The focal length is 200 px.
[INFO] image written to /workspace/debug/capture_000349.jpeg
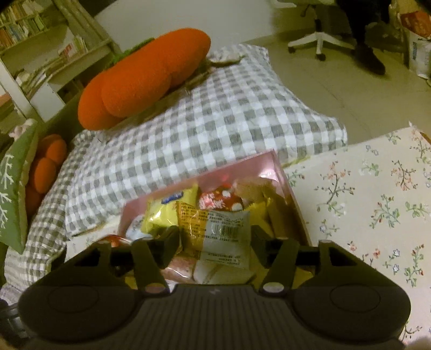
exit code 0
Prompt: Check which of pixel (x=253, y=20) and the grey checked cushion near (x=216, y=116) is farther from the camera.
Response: pixel (x=253, y=20)

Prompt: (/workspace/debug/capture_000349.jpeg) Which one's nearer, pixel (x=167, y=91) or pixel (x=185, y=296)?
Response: pixel (x=185, y=296)

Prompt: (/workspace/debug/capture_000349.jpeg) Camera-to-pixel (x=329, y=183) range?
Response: 0.238 meters

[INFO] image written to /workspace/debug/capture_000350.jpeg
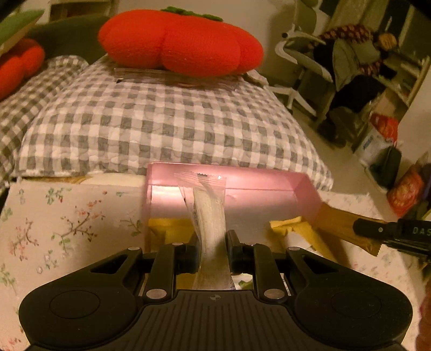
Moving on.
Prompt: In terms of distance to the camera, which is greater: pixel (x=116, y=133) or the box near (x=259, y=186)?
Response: the box near (x=259, y=186)

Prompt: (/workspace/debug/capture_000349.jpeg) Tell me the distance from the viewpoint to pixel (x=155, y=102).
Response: 0.379 meters

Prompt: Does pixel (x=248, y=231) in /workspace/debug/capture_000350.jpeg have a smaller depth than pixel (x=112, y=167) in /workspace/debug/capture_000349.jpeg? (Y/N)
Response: Y

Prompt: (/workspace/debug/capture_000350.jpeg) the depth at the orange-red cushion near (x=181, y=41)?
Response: 0.257 meters

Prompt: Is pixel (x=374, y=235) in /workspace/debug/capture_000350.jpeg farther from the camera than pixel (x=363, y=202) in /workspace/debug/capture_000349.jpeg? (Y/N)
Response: N

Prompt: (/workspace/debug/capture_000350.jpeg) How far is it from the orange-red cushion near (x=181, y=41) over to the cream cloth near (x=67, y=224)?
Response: 0.312 meters

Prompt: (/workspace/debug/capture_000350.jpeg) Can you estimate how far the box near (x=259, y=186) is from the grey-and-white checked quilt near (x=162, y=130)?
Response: 0.173 meters

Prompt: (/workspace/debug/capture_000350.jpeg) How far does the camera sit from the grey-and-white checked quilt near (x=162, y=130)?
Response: 0.266 meters

